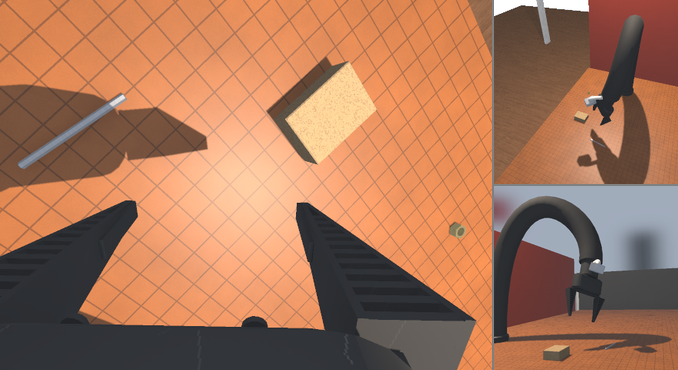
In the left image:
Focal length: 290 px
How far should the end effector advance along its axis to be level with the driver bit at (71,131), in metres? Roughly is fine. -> Estimated 0.06 m.
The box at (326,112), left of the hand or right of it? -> I'm going with right.
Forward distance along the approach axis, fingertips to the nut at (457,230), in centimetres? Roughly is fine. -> Roughly 14 cm ahead of the tips.
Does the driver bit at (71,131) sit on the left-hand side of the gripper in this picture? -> Yes.
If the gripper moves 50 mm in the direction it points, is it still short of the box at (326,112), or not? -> Yes.
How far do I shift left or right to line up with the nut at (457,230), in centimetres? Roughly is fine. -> 22 cm to the right to line up with the nut at (457,230).
